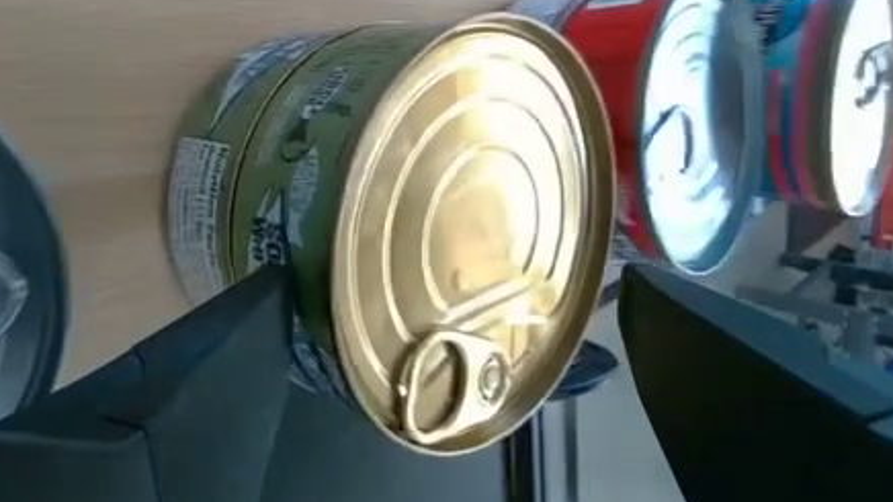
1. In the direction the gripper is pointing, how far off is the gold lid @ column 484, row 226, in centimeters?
2.5 cm
